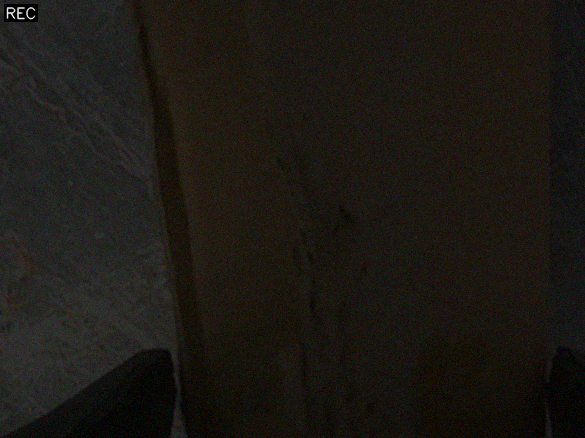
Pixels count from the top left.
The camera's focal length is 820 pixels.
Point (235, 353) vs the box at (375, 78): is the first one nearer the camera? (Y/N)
N.
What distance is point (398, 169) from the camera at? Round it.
Around 4 in.
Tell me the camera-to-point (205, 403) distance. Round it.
Around 5 in.
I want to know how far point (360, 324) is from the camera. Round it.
Around 4 in.
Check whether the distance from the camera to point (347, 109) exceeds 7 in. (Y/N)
N.
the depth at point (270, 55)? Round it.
Around 4 in.
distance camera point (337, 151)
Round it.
Around 4 in.
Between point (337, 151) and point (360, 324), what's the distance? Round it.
Around 1 in.
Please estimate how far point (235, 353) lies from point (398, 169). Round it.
Around 2 in.
